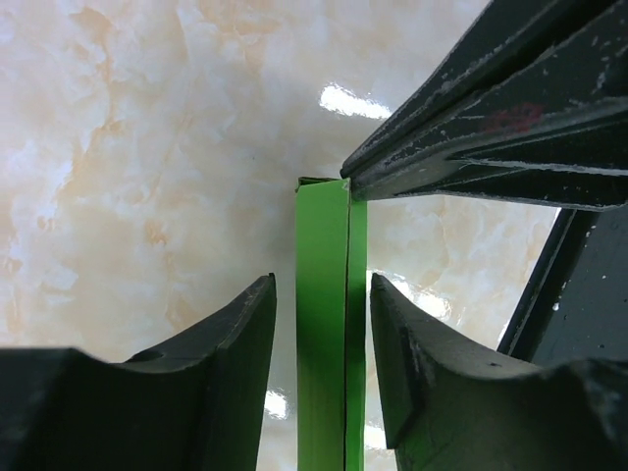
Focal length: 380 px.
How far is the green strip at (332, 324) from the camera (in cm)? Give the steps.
Physical span ≈ 2.4 cm
Edges: (296, 324), (364, 324)
Span in the image = 364 − 296 = 68 px
Depth = focal length × physical span / span in the image = 380 × 2.4 / 68 = 13.4 cm
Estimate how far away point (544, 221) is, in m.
0.223
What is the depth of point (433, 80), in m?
0.094
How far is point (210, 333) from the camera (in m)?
0.090
